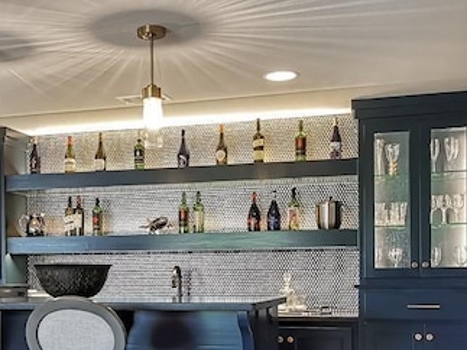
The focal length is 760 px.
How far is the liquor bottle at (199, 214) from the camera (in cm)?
544.5
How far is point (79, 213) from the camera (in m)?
5.695
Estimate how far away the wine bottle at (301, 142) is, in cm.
513.3
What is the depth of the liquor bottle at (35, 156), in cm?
587.1
